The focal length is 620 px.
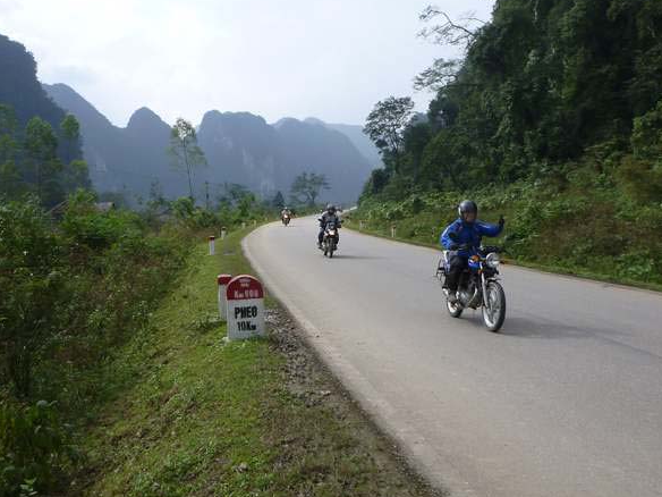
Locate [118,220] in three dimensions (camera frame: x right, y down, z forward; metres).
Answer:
(-6.66, -0.87, 18.88)

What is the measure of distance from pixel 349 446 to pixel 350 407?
85 centimetres

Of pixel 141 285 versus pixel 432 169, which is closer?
pixel 141 285

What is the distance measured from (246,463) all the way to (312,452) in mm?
465

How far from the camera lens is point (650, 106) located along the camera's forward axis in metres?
27.2

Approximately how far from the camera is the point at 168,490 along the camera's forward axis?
422 cm

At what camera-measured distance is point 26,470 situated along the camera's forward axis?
5.35 metres

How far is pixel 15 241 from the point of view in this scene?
8.55 meters

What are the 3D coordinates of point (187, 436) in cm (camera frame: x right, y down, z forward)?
(-122, 159, 518)

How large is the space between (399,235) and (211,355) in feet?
74.2

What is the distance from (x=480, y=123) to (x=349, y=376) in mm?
39195

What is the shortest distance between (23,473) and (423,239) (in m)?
21.7

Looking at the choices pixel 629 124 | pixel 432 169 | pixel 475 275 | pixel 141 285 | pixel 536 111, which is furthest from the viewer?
pixel 432 169

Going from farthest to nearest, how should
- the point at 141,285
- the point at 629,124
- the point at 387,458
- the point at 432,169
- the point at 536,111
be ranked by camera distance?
the point at 432,169
the point at 536,111
the point at 629,124
the point at 141,285
the point at 387,458

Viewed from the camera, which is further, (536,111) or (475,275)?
(536,111)

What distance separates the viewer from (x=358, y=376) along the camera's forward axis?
247 inches

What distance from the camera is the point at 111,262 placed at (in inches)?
609

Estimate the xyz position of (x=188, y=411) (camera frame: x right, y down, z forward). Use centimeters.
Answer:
(-136, 155, 585)

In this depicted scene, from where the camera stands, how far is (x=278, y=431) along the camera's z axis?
4.75 m

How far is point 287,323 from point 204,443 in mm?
4135

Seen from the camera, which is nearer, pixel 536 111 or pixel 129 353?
pixel 129 353

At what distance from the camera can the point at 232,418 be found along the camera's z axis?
204 inches

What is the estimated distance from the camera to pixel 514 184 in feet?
111
